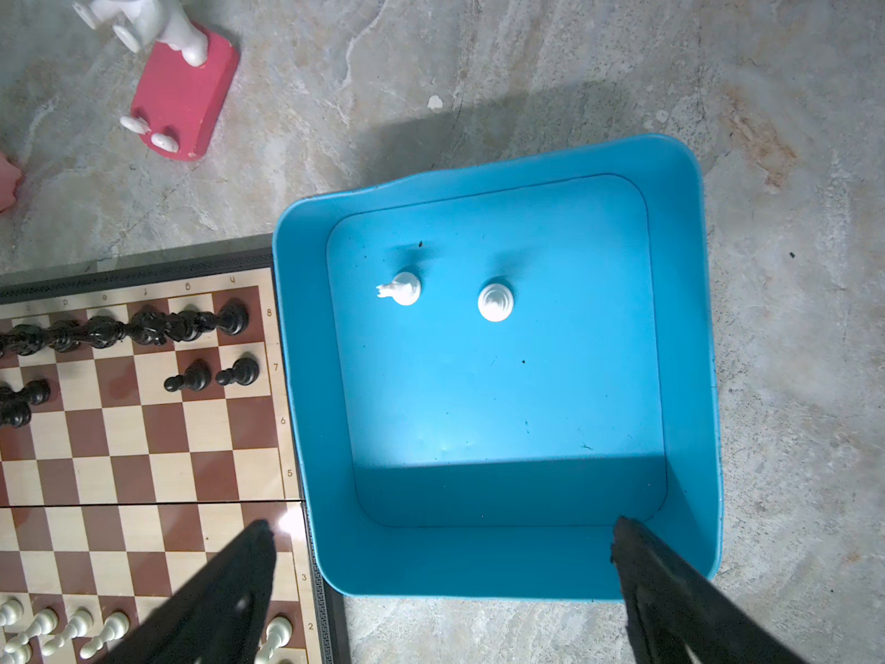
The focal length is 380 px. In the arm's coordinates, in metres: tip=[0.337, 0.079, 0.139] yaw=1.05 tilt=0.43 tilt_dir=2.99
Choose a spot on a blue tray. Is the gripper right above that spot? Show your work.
Blue tray: pixel (484, 436)
Spot straight below the gripper: (474, 403)
Offset right in the image ~ 0.005 m
Offset up in the image ~ -0.019 m
Image right, in the arm's axes = (cos(yaw), sin(yaw)) = (cos(1.05), sin(1.05)) = (0.498, 0.867)
Image up, in the arm's axes = (-sin(yaw), cos(yaw)) = (-0.867, 0.498)
Move = offset right * image right + offset up * image up = 0.005 * (0.498, 0.867) + (-0.019) * (-0.867, 0.498) = (0.019, -0.005) m
New position = tip + move = (0.337, 0.079) + (0.019, -0.005) = (0.356, 0.074) m
Length of the move = sqrt(0.019**2 + (-0.005)**2) = 0.01965 m
Lined up (within 0.02 m)? 0.01965 < 0.02, so yes
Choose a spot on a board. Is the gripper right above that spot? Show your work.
Board: pixel (104, 496)
Spot straight below the gripper: (474, 403)
Offset right in the image ~ -0.251 m
Offset up in the image ~ -0.067 m
Image right, in the arm's axes = (cos(yaw), sin(yaw)) = (cos(1.05), sin(1.05)) = (0.498, 0.867)
Image up, in the arm's axes = (-sin(yaw), cos(yaw)) = (-0.867, 0.498)
Move = offset right * image right + offset up * image up = -0.251 * (0.498, 0.867) + (-0.067) * (-0.867, 0.498) = (-0.067, -0.251) m
New position = tip + move = (0.337, 0.079) + (-0.067, -0.251) = (0.270, -0.172) m
Length of the move = sqrt((-0.067)**2 + (-0.251)**2) = 0.260 m
Lined up (within 0.02 m)? 0.260 >= 0.02, so no
